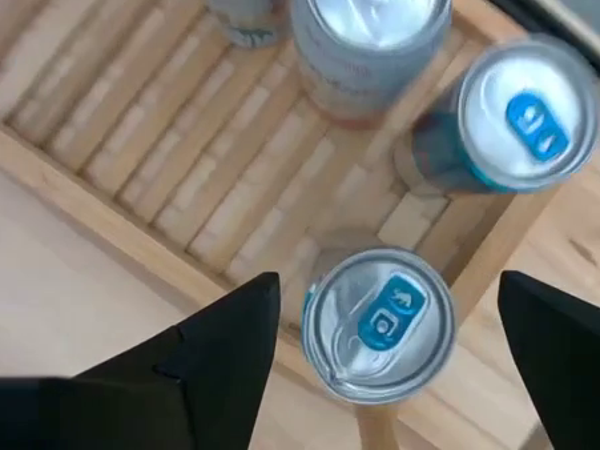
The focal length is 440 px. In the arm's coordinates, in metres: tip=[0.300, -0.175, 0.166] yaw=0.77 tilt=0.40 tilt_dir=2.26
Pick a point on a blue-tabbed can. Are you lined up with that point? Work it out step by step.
Blue-tabbed can: at (378, 324)
Where the gripper would land: (383, 275)
Gap right in the picture ≈ -0.003 m
Gap up in the picture ≈ -0.016 m
Picture right, in the arm's axes = (cos(yaw), sin(yaw)) = (cos(0.77), sin(0.77)) = (0.718, 0.696)
Picture up, in the arm's axes = (-sin(yaw), cos(yaw)) = (-0.696, 0.718)
Move = gap right · picture right + gap up · picture up = -0.003 · (0.718, 0.696) + (-0.016) · (-0.696, 0.718) = (0.009, -0.014) m
Goal = tip + move = (0.300, -0.175) + (0.009, -0.014) = (0.309, -0.189) m
Distance to move = √(0.009² + (-0.014)²) = 0.017 m
Lined up (within 0.02 m)? 0.017 < 0.02, so yes
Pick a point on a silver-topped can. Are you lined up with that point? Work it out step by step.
Silver-topped can: at (371, 24)
Where the gripper would land: (383, 275)
Gap right in the picture ≈ -0.003 m
Gap up in the picture ≈ 0.089 m
Picture right, in the arm's axes = (cos(yaw), sin(yaw)) = (cos(0.77), sin(0.77)) = (0.718, 0.696)
Picture up, in the arm's axes = (-sin(yaw), cos(yaw)) = (-0.696, 0.718)
Move = gap right · picture right + gap up · picture up = -0.003 · (0.718, 0.696) + 0.089 · (-0.696, 0.718) = (-0.064, 0.062) m
Goal = tip + move = (0.300, -0.175) + (-0.064, 0.062) = (0.236, -0.113) m
Distance to move = √((-0.064)² + 0.062²) = 0.089 m
Lined up (within 0.02 m)? 0.089 ≥ 0.02, so no
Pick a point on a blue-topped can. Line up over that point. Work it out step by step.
Blue-topped can: at (527, 117)
Where the gripper would land: (383, 275)
Gap right in the picture ≈ 0.050 m
Gap up in the picture ≈ 0.053 m
Picture right, in the arm's axes = (cos(yaw), sin(yaw)) = (cos(0.77), sin(0.77)) = (0.718, 0.696)
Picture up, in the arm's axes = (-sin(yaw), cos(yaw)) = (-0.696, 0.718)
Move = gap right · picture right + gap up · picture up = 0.050 · (0.718, 0.696) + 0.053 · (-0.696, 0.718) = (-0.001, 0.073) m
Goal = tip + move = (0.300, -0.175) + (-0.001, 0.073) = (0.299, -0.102) m
Distance to move = √((-0.001)² + 0.073²) = 0.073 m
Lined up to begin with (within 0.02 m)? 0.073 ≥ 0.02, so no
